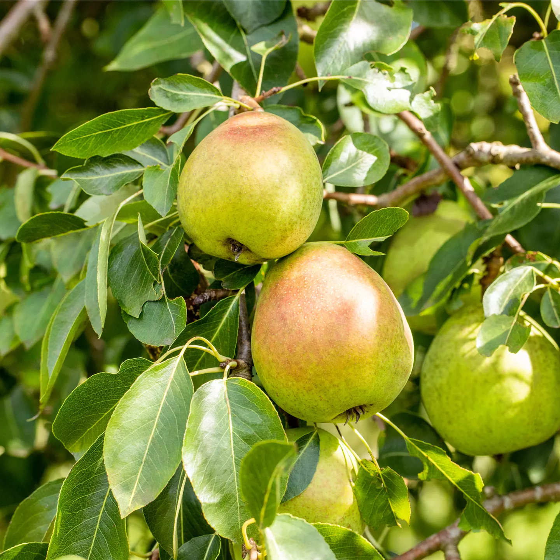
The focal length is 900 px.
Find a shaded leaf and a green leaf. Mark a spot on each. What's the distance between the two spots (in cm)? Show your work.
Shaded leaf: at (147, 433), depth ≈ 36.0 cm
Green leaf: at (226, 447), depth ≈ 35.8 cm
Gap in the image plane ≈ 3.2 cm
Depth gap = 36.0 - 35.8 = 0.2 cm
Total distance = √(gap in the image plane² + depth gap²) = √(3.2² + 0.2²) = 3.2 cm
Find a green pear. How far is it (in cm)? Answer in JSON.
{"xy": [330, 336], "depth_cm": 36.9}
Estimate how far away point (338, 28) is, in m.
0.467
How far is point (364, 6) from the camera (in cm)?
48.0
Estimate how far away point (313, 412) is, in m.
0.382
